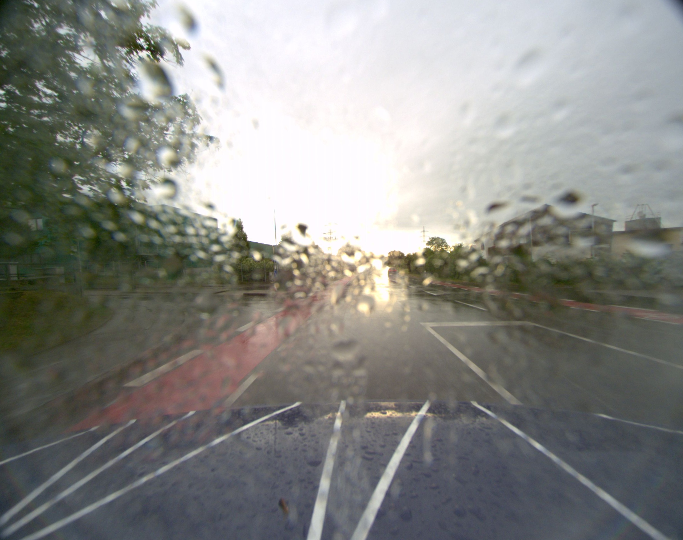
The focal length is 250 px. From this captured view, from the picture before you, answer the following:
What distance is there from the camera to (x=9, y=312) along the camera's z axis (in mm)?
7106

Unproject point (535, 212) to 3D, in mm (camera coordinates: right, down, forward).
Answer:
(22140, -6476, 28654)

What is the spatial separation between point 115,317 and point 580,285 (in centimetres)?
2796

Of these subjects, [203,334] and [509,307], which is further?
[509,307]

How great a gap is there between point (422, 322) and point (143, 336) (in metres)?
7.48

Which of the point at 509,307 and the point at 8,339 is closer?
the point at 8,339

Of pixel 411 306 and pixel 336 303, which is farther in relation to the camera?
pixel 336 303

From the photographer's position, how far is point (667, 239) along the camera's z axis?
1010 inches

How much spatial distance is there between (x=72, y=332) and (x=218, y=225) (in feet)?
130

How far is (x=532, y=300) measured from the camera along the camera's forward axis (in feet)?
69.1

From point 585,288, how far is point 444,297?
1553 cm

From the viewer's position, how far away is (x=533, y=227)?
28.8 meters

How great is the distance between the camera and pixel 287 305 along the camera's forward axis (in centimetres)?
1227

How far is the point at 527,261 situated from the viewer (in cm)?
2143

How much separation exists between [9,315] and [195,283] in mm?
18531

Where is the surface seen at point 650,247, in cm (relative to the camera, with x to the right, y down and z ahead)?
(3256, -232, 2628)

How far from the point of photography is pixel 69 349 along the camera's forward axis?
531 centimetres

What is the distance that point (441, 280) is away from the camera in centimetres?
3032

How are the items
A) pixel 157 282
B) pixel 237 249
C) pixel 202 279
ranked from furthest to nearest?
pixel 237 249 > pixel 202 279 > pixel 157 282

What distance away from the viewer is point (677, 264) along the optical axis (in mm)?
18231

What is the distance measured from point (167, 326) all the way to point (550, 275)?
25643mm

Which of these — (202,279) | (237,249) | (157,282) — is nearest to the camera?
(157,282)

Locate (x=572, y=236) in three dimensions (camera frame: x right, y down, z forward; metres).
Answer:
(25.59, -3.67, 27.75)
